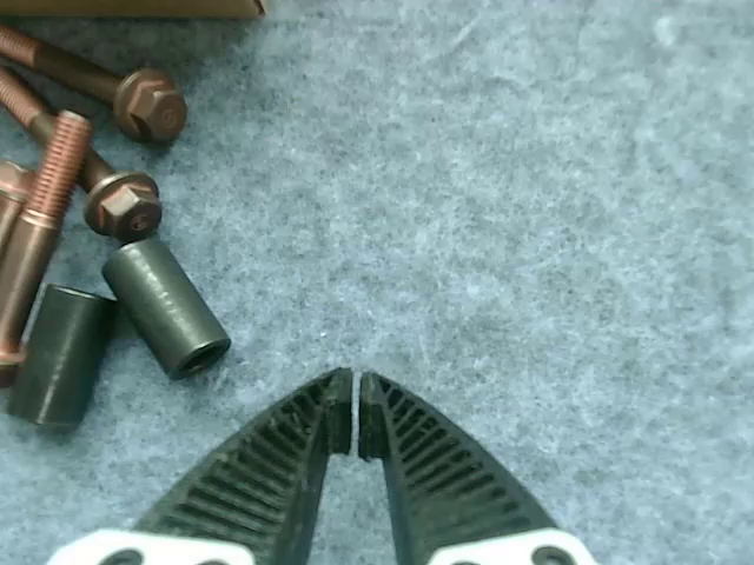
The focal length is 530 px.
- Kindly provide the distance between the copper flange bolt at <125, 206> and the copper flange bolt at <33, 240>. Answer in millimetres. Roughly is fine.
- 25mm.
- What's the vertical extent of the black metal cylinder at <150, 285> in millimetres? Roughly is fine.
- 16mm.
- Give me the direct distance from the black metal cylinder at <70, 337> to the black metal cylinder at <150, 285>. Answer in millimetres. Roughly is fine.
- 24mm.
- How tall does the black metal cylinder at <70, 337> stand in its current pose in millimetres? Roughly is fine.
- 15mm.
